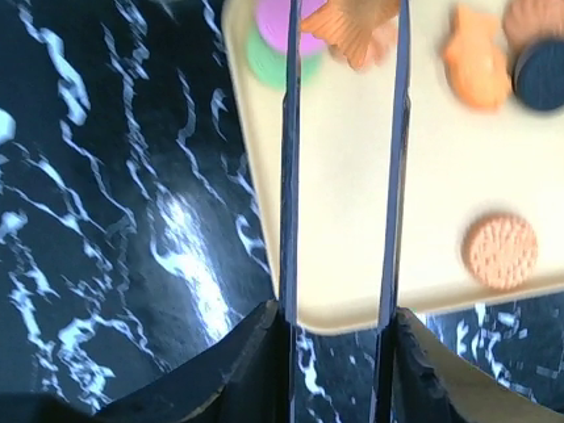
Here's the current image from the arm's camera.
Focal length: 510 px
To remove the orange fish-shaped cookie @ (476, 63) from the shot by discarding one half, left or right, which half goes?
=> right
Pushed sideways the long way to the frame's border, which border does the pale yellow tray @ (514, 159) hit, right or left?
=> left
